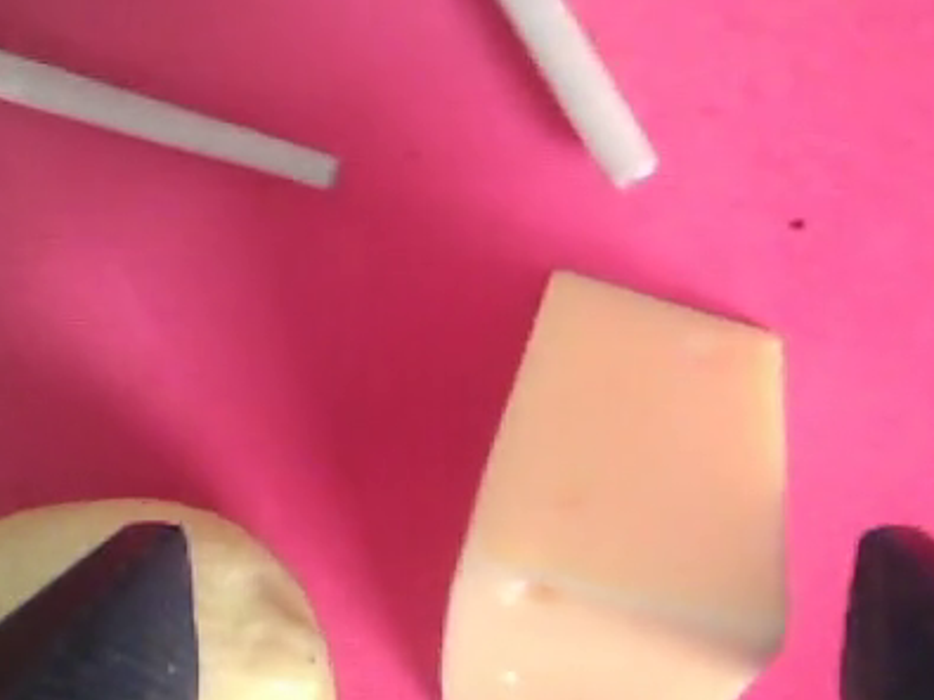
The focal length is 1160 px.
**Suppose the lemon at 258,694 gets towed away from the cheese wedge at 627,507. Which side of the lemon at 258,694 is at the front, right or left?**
left

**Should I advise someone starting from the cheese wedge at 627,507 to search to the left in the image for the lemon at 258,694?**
yes

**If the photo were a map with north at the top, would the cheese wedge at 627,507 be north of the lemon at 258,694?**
yes

